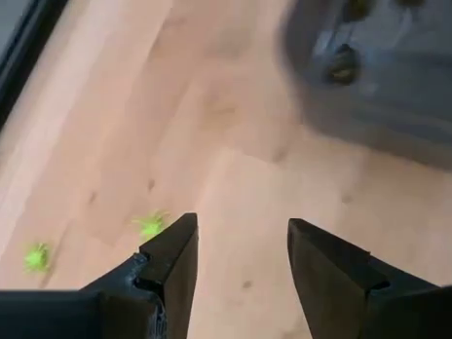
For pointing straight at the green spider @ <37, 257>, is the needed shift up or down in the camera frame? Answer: down
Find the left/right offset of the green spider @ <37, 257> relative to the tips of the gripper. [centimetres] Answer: 15.3 to the left
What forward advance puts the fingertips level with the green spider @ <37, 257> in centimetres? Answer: 12.2
